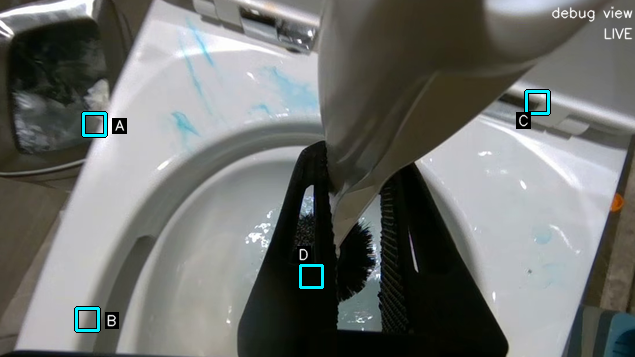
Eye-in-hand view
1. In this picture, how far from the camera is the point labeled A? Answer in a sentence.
In this image, the depth of the point labeled A is roughly 50.3 cm.
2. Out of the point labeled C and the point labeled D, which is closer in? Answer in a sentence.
In the depth comparison of the point labeled C and the point labeled D, the closer one is the point labeled D.
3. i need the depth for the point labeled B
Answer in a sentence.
From where the picture was taken, the point labeled B is about 27.6 cm away.
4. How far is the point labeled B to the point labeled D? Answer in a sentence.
Going straight from the point labeled B to the point labeled D covers 27.4 cm.
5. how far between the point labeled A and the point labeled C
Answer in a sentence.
The Euclidean distance from the point labeled A to the point labeled C measures 52.1 cm.
